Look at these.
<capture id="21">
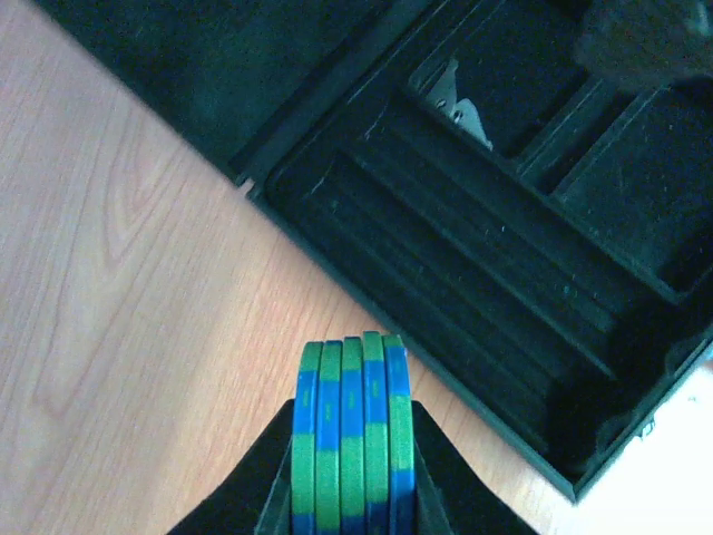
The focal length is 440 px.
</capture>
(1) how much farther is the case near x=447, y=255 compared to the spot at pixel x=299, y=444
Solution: 154 millimetres
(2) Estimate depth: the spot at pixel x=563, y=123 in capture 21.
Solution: 226 millimetres
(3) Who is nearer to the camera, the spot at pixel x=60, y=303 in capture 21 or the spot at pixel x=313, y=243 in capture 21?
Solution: the spot at pixel x=313, y=243 in capture 21
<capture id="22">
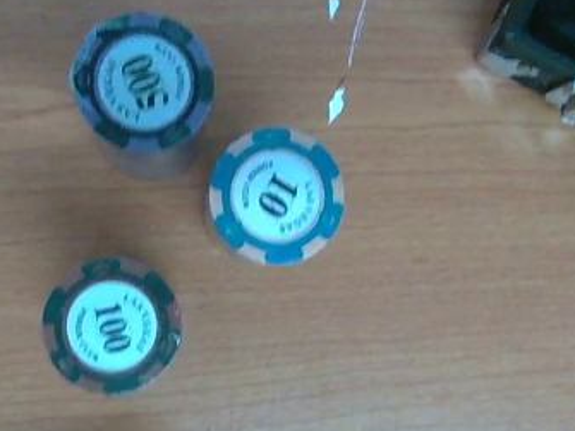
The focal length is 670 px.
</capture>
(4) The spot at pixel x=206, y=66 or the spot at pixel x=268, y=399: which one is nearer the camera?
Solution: the spot at pixel x=206, y=66
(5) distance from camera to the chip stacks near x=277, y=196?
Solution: 198 millimetres
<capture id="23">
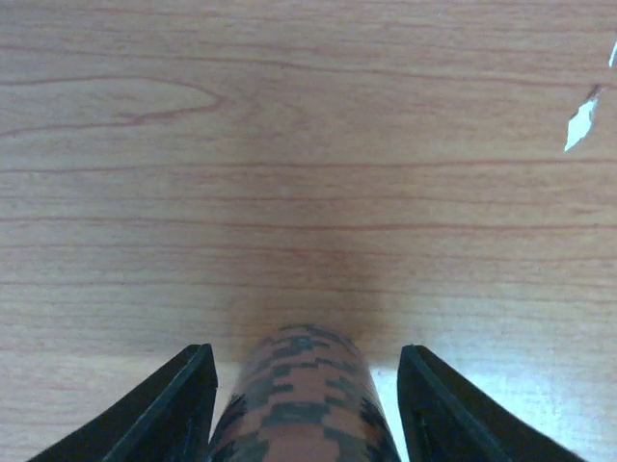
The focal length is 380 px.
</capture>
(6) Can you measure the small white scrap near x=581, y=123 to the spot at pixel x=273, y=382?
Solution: 105 millimetres
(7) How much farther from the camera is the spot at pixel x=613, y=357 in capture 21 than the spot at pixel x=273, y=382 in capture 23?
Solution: 113 millimetres
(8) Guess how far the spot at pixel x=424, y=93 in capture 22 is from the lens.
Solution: 280 millimetres
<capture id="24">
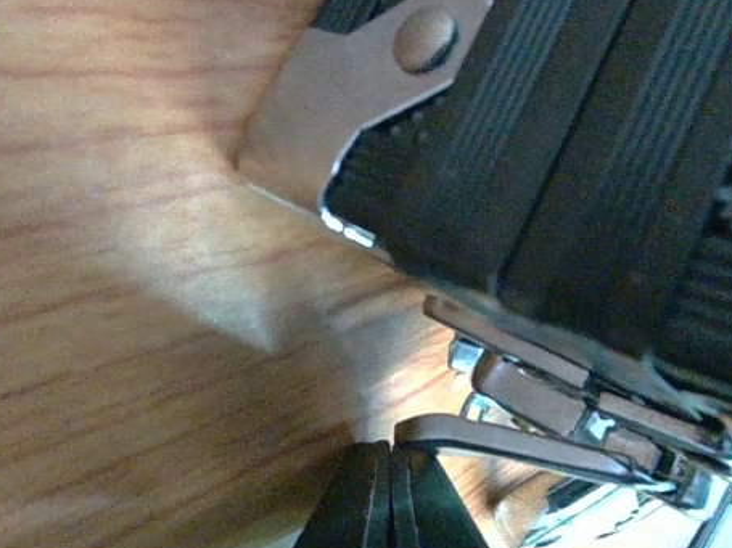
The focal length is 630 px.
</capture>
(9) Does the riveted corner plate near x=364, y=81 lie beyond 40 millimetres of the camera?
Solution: yes
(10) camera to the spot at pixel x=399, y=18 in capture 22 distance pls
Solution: 280 millimetres
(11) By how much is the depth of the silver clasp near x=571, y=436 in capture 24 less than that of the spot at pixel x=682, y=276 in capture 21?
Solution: 110 millimetres
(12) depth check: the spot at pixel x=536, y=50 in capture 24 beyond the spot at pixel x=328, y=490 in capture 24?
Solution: no
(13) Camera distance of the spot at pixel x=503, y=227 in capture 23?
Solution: 105 millimetres
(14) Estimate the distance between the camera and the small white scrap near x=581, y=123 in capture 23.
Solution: 101 millimetres
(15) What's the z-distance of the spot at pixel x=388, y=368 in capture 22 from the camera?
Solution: 270 millimetres
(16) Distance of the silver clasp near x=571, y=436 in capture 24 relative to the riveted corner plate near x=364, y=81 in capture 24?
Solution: 65 millimetres
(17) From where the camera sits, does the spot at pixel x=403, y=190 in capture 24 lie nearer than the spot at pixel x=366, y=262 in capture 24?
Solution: yes
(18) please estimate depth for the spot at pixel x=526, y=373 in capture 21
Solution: 206 millimetres
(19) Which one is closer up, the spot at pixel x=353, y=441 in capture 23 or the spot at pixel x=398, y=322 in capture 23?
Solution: the spot at pixel x=353, y=441 in capture 23
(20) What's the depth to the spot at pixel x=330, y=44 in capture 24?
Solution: 59 millimetres
